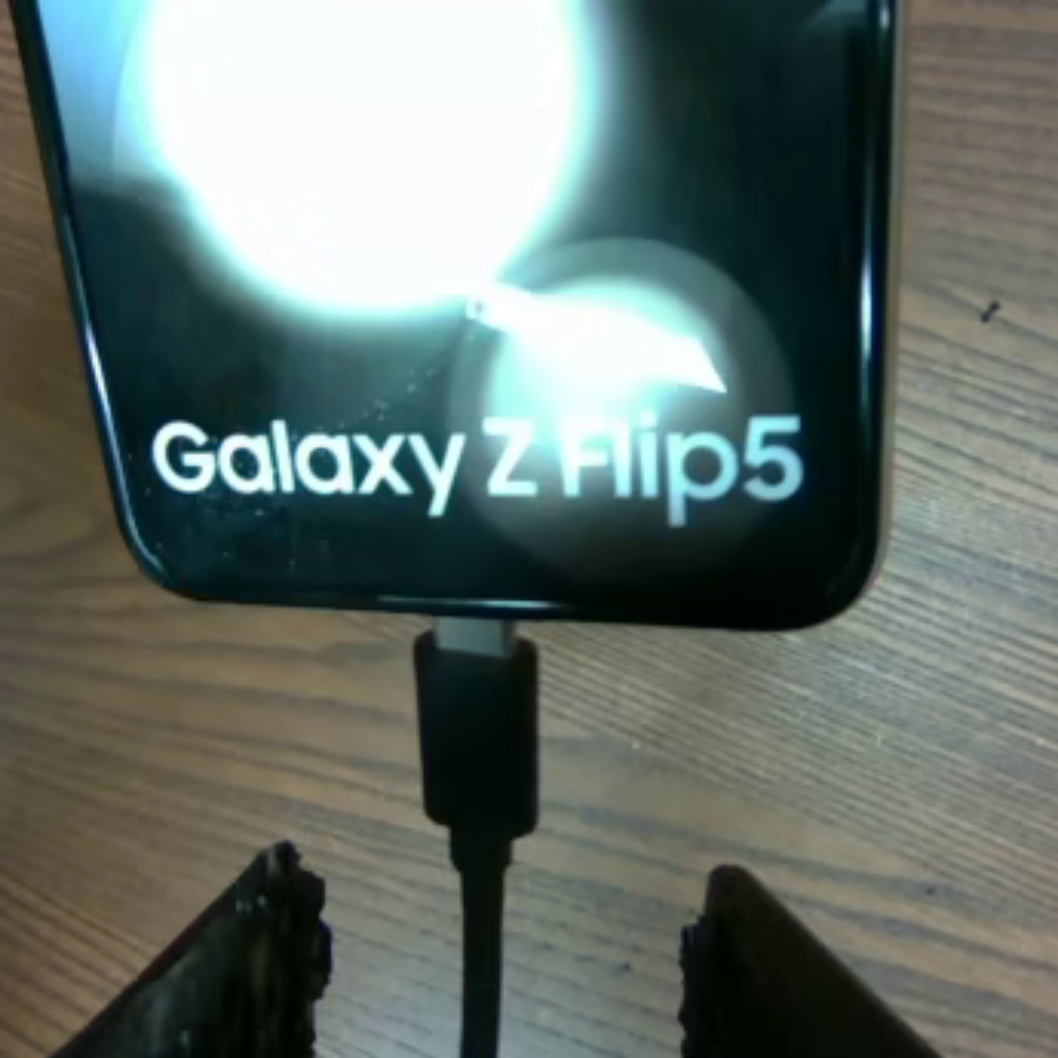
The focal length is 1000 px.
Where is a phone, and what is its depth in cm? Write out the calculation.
Position in the image: (479, 240)
Edge pixels: (78, 314), (893, 314)
Apparent span = 893 - 78 = 815 px
Real span ≈ 7.0 cm
Depth = focal length × real span / apparent span = 1000 × 7.0 / 815 = 8.6 cm
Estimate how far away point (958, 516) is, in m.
0.285
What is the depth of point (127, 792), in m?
0.328
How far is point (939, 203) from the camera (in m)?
0.297
